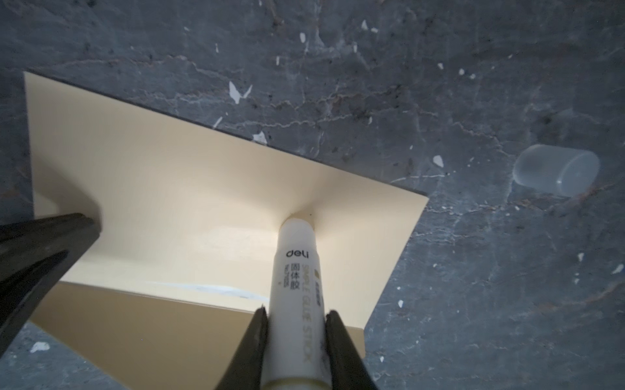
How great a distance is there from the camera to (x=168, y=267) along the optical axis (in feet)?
0.46

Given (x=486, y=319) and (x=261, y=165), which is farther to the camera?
(x=486, y=319)

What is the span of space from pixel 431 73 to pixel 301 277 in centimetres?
12.3

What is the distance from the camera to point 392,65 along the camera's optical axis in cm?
11.6

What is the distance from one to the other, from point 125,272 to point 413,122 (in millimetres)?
194

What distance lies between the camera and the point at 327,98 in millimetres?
118

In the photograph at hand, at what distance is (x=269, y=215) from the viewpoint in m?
0.14

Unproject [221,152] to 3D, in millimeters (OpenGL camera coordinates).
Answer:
(-43, 22, -121)

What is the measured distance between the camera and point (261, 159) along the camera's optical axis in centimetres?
12.4

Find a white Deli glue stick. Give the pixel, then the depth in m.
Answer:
(297, 269), 0.105 m

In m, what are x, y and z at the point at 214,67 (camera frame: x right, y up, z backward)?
(-0.042, 0.059, -0.108)

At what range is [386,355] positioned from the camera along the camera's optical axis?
0.19 meters

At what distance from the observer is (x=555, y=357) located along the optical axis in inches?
8.47

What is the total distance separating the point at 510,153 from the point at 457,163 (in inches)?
1.40

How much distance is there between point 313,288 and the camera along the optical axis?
0.326ft

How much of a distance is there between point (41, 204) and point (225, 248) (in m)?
0.10

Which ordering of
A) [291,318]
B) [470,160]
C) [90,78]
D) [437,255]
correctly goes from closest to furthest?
1. [291,318]
2. [90,78]
3. [470,160]
4. [437,255]

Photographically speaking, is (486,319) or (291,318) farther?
(486,319)
